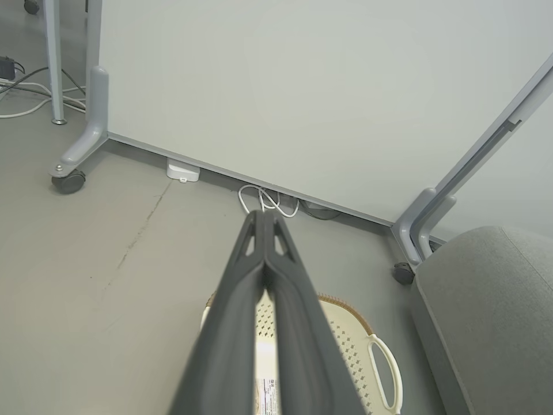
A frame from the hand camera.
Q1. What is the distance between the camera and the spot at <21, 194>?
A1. 59.9 centimetres.

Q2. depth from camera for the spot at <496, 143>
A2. 76.0 centimetres.

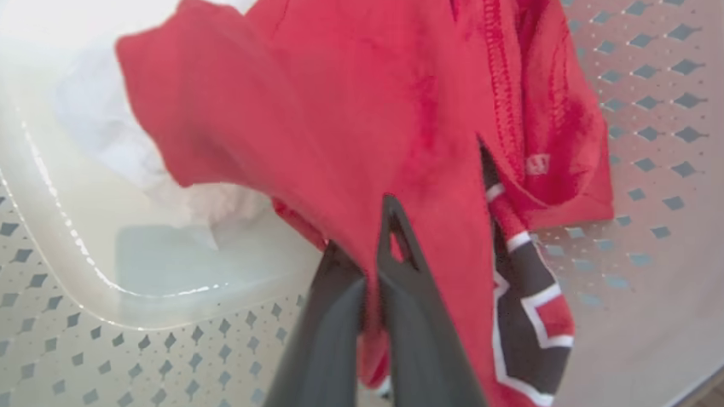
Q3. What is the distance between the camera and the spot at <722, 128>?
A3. 13.6 centimetres.

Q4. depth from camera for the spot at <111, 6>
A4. 19.5 centimetres.

